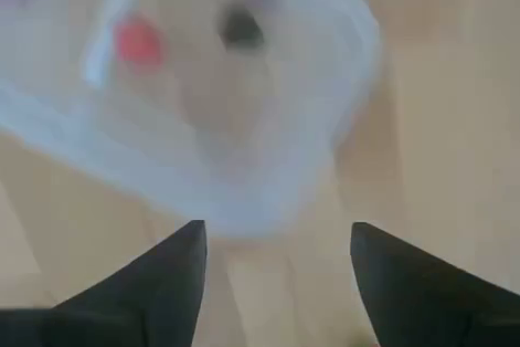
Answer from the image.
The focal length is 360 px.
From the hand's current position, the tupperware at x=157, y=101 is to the left.
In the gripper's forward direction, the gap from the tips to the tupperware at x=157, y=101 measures 15 centimeters.
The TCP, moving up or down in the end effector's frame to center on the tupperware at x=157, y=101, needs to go 3 centimeters up.
